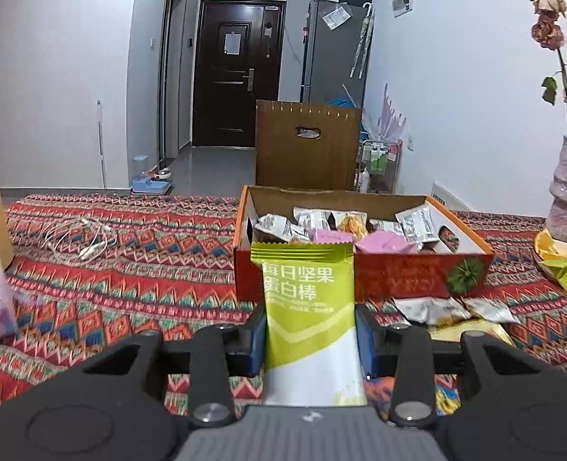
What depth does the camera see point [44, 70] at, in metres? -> 2.199 m.
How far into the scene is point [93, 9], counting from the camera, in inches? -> 80.2 in.
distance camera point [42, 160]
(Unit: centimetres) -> 251.8 cm.
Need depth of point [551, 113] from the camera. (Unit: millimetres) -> 767 mm.
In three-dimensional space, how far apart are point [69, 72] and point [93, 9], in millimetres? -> 558 mm.
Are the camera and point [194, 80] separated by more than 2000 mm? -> Yes.
